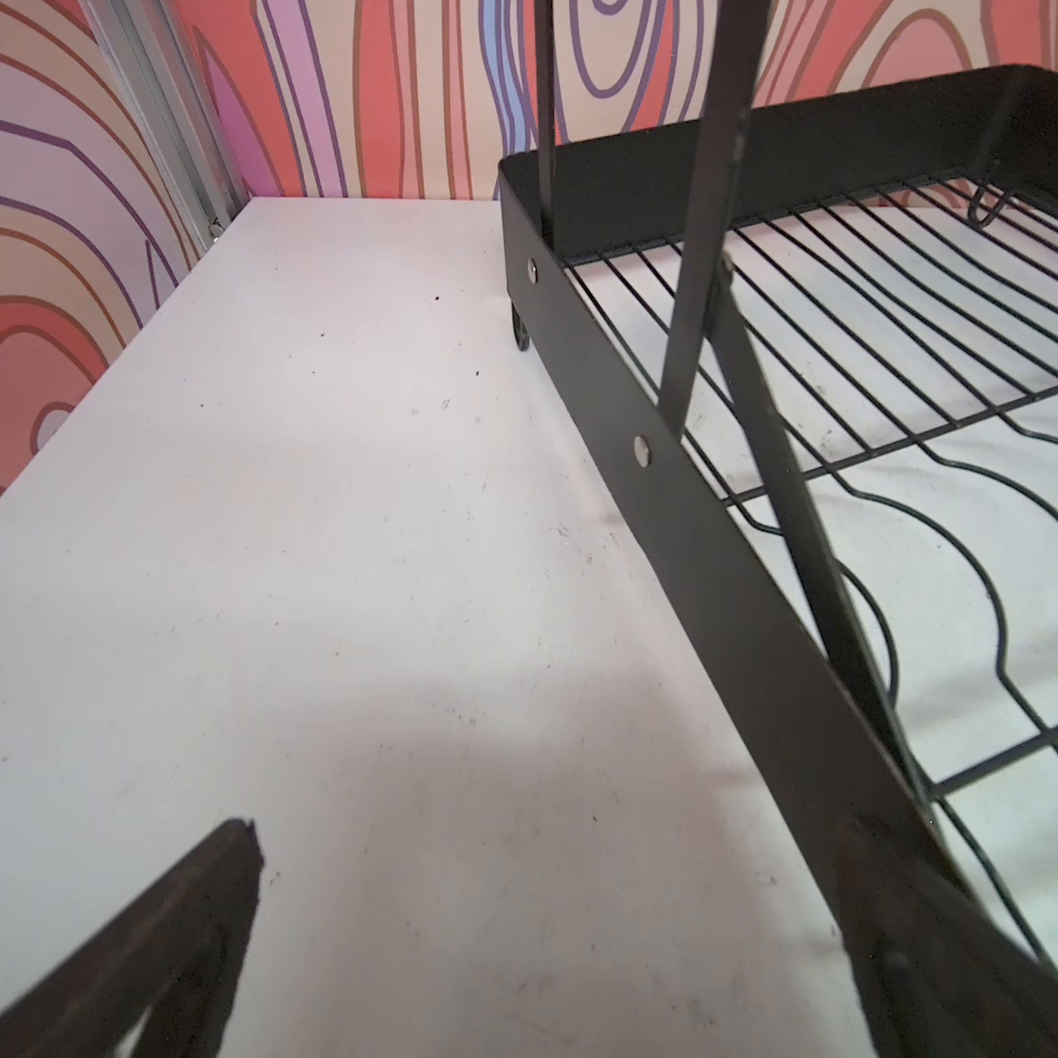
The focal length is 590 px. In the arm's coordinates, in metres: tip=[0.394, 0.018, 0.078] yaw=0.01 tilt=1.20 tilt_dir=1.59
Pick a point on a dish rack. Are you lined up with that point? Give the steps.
Dish rack: at (994, 490)
Spot straight below the gripper: (546, 942)
Error right in the image ~ 0.149 m
Error up in the image ~ 0.111 m
Image right, in the arm's axes = (cos(yaw), sin(yaw)) = (cos(0.01), sin(0.01)) = (1.000, 0.010)
Image up, in the arm's axes = (-sin(yaw), cos(yaw)) = (-0.010, 1.000)
Move = error right * image right + error up * image up = 0.149 * (1.000, 0.010) + 0.111 * (-0.010, 1.000) = (0.148, 0.112) m
Target = tip + move = (0.394, 0.018) + (0.148, 0.112) = (0.542, 0.130) m
Length of the move = sqrt(0.148**2 + 0.112**2) = 0.186 m
Lined up (within 0.02 m)? 0.186 >= 0.02, so no
